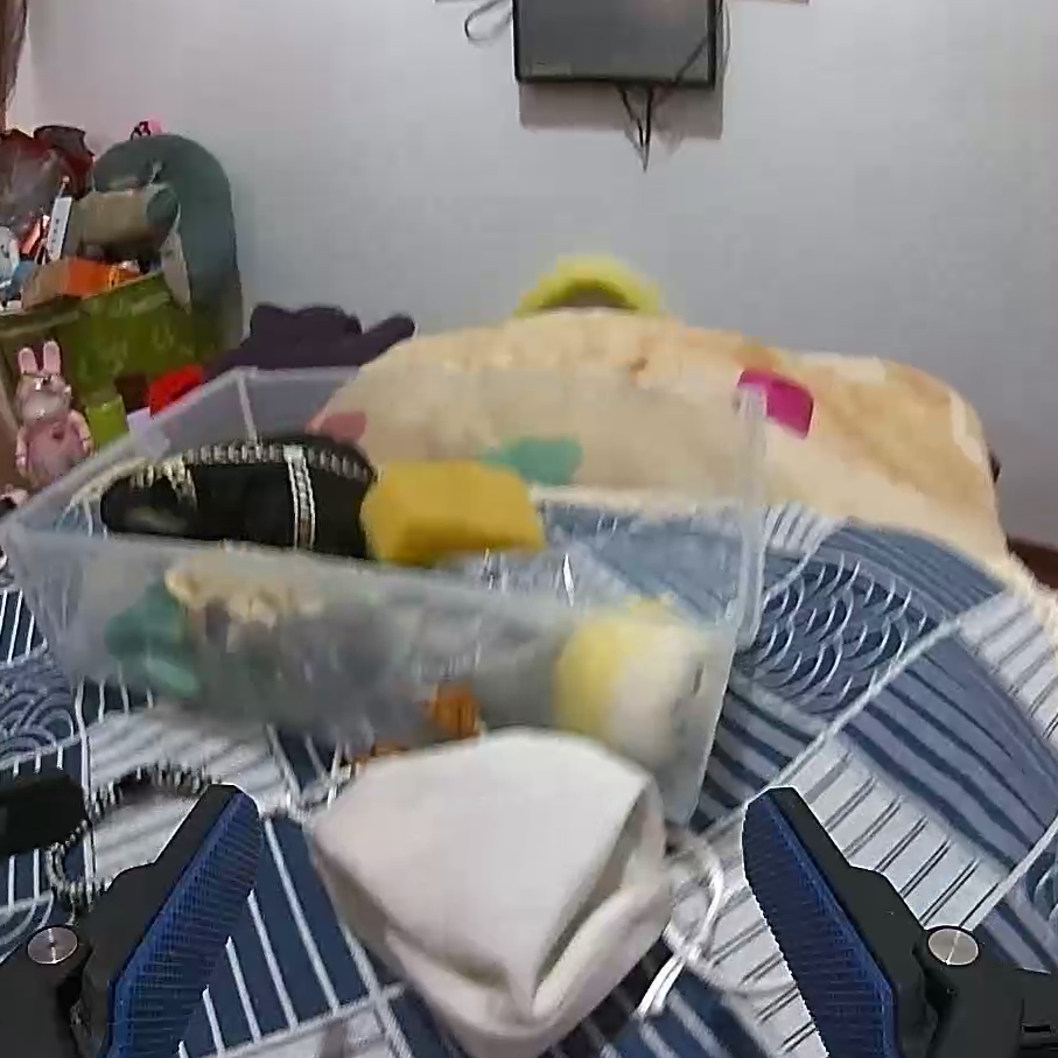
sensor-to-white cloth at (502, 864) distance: 13.6 centimetres.
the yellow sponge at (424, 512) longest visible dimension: 6.5 centimetres.
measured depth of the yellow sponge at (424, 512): 24.4 centimetres.
